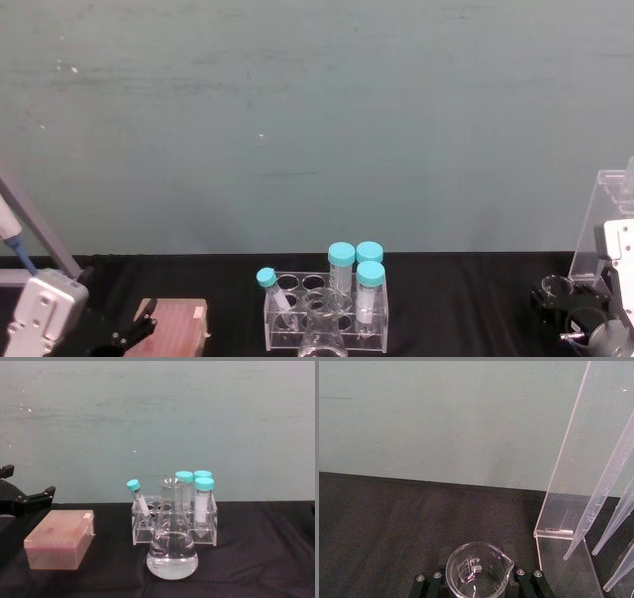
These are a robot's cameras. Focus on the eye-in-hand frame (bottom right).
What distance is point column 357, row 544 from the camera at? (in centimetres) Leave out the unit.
22.8
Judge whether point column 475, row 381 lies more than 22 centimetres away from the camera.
Yep
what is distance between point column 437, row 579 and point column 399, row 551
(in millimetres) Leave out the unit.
108
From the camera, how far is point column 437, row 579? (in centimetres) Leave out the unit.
13.1
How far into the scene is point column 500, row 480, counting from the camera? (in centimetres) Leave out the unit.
66.6
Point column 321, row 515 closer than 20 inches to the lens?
Yep
